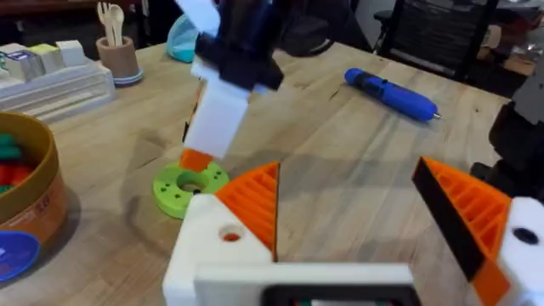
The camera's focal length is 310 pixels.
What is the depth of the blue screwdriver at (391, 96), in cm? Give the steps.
Actual size ~ 4.4 cm
Edge pixels: (387, 105), (397, 85)
Size in pixels = sqrt((397 - 387)**2 + (105 - 85)**2) = 22 px
Depth = focal length * actual size / size in pixels = 310 * 4.4 / 22 = 62.0 cm
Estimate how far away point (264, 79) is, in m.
0.233
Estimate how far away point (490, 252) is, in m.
0.110
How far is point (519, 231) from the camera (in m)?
0.113
